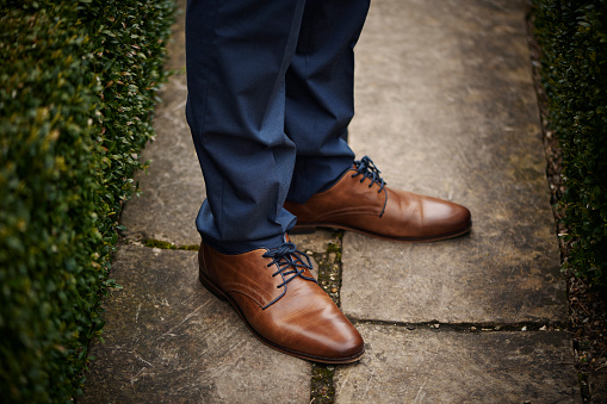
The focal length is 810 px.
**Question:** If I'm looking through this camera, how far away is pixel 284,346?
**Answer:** Approximately 106 centimeters

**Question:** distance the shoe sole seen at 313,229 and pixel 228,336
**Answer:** Approximately 24 centimeters

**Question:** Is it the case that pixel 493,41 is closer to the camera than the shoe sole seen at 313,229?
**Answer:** No

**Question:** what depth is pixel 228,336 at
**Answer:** Approximately 109 centimeters

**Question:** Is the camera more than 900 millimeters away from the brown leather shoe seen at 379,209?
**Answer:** Yes

